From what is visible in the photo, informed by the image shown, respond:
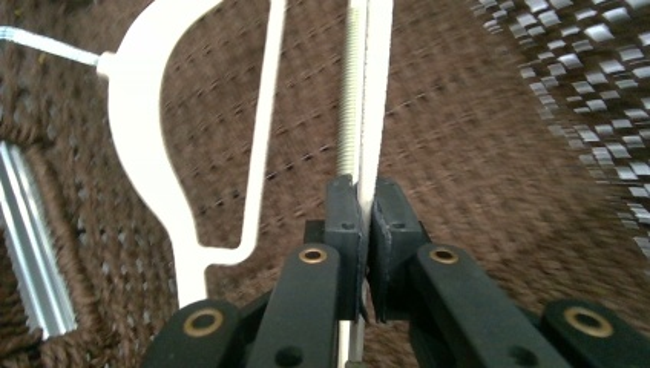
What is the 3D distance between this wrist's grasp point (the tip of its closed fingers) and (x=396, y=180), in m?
0.096

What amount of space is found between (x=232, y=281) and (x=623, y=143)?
0.744 feet

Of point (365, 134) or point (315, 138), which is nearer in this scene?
point (365, 134)

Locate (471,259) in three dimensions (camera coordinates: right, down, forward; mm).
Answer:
(31, 16, 70)

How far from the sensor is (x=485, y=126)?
0.674 feet

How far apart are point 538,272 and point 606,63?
11.3 centimetres

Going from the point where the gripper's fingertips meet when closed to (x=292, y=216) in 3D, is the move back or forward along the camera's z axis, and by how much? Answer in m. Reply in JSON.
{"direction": "forward", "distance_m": 0.086}

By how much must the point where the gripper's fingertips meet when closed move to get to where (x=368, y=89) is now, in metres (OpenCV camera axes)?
(0.000, -0.029, -0.032)

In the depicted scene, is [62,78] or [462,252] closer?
[462,252]

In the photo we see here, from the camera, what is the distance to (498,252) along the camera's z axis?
7.47 inches

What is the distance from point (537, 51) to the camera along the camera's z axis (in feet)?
0.631

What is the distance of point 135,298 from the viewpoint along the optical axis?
160 mm

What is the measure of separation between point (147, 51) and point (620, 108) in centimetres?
22.9

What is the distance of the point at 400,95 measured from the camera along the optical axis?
0.700ft

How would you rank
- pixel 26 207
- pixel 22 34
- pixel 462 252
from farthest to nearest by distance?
1. pixel 22 34
2. pixel 26 207
3. pixel 462 252

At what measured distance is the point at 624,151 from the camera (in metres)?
0.176

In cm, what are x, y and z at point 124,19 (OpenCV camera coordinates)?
(-14.2, -11.6, 23.4)

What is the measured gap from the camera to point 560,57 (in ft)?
0.595

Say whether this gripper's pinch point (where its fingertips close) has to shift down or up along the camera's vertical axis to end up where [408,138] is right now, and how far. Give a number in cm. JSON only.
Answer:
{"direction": "up", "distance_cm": 3.4}

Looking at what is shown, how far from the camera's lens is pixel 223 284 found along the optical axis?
0.193 metres

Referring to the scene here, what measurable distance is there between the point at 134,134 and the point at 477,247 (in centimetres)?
18.8

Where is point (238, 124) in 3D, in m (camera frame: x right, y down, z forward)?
(-0.055, -0.037, 0.213)

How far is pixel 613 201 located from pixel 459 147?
9.1 centimetres

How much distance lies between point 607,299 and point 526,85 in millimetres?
132

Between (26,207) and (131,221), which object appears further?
(131,221)

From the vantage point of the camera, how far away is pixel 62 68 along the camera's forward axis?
192 millimetres

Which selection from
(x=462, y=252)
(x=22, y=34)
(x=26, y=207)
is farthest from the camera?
(x=22, y=34)
